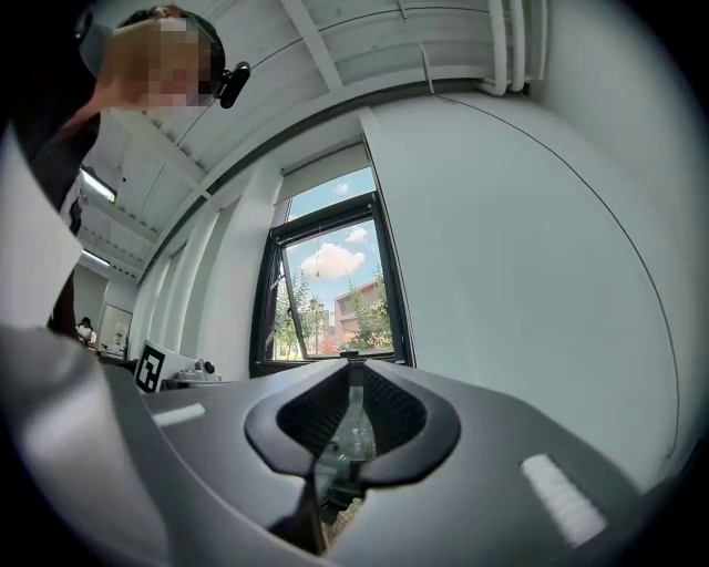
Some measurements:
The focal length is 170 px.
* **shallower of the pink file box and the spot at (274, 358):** pink file box not found
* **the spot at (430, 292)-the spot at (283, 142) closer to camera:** the spot at (430, 292)
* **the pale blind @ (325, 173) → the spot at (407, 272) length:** 997 millimetres
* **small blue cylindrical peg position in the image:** not in the image
